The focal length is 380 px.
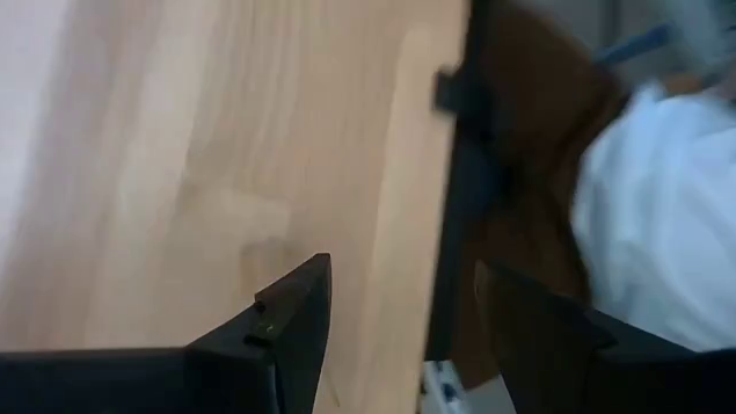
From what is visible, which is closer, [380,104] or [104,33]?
[104,33]

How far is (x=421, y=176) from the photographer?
22.8 cm

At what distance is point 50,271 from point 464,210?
21.1 centimetres

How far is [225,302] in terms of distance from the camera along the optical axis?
16.3cm

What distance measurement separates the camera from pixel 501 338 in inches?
3.36

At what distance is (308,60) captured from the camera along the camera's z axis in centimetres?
19.0

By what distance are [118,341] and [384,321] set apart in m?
0.12

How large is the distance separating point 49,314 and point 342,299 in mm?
118

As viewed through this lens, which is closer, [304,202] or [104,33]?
[104,33]

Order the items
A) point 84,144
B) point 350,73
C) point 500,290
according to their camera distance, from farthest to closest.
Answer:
point 350,73
point 84,144
point 500,290

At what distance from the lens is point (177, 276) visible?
0.15 m

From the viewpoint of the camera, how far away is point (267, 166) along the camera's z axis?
0.575 feet

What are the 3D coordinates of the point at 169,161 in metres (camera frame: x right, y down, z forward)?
(-0.081, -0.018, 0.153)

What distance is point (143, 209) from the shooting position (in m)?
0.15

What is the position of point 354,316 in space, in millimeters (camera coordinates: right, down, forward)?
(-7, 58, 198)

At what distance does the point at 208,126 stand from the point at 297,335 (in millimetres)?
122

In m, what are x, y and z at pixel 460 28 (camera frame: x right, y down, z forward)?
(0.062, -0.120, 0.253)

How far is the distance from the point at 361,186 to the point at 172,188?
9.2 centimetres

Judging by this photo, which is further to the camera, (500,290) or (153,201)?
(153,201)

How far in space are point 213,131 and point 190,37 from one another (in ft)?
0.13

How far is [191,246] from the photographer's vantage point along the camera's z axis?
156 millimetres

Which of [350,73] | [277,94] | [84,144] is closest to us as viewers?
[84,144]

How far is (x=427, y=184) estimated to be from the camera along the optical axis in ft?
0.76
